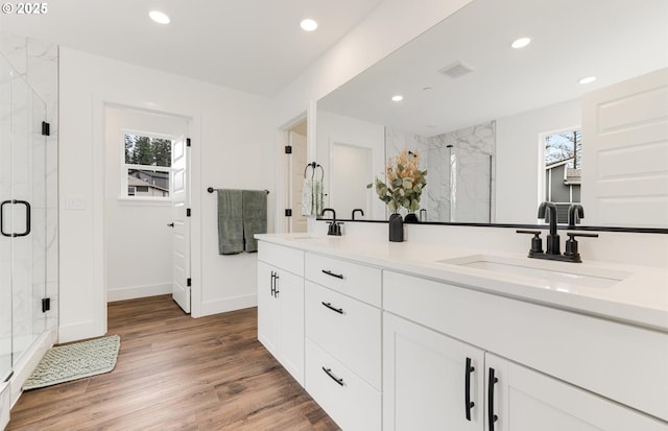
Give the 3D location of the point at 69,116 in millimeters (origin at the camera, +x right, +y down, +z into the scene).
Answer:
(-2251, -844, 2396)

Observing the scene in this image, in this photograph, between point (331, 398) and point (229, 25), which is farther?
point (229, 25)

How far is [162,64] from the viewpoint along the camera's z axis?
266 cm

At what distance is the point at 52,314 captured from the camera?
7.59ft

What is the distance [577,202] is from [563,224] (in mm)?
94

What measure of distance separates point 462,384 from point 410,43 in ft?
5.55

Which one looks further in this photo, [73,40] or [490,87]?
[73,40]

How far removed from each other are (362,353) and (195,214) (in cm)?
244

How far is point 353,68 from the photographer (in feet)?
6.91

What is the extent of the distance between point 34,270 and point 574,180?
3.43m

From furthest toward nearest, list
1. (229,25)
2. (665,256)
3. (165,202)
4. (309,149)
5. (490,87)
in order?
(165,202) > (309,149) > (229,25) > (490,87) > (665,256)

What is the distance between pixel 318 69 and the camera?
2.53m

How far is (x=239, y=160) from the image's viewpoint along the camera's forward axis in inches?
127

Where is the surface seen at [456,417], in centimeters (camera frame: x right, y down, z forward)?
(37, 60, 84)

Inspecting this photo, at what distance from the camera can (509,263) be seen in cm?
112

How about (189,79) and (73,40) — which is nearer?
(73,40)

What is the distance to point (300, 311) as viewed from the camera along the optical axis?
1653 millimetres

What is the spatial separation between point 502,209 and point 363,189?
1.00 m

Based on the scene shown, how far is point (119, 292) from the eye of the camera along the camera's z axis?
136 inches

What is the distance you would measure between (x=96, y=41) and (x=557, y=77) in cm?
316

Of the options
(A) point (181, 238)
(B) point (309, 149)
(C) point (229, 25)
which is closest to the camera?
(C) point (229, 25)

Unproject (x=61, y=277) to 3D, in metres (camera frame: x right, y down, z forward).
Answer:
(-2.29, 0.52, 2.37)

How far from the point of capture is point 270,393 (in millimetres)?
1682
